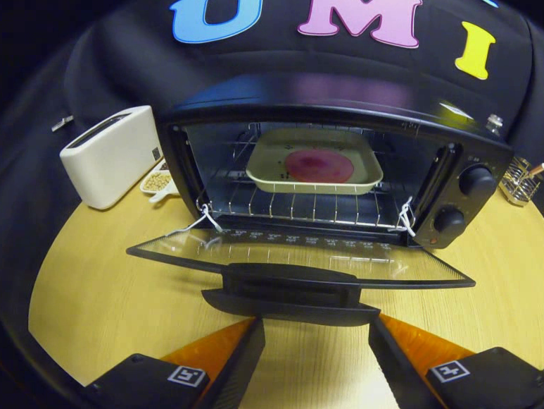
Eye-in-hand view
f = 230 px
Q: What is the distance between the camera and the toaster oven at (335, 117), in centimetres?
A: It's about 14.2 cm away.
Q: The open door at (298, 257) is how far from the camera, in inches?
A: That's 10.0 in.
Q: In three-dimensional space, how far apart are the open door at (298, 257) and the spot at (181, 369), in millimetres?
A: About 202 mm, straight-line.
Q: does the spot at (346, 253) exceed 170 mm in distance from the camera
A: Yes
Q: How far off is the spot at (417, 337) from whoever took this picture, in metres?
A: 0.086 m or so.
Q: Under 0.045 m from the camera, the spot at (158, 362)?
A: No
